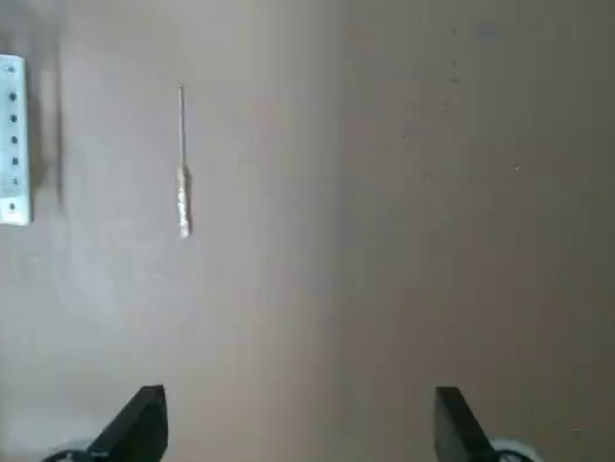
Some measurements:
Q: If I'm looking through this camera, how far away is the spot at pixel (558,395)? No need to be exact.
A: approx. 60 cm
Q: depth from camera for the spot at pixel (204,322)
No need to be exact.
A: approx. 64 cm
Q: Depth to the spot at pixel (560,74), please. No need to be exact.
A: approx. 52 cm
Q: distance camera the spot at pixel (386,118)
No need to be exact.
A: approx. 56 cm
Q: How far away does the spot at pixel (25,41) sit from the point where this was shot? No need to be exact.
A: approx. 60 cm
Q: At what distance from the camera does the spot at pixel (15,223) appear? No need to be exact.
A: approx. 64 cm
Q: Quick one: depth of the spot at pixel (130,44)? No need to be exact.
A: approx. 58 cm
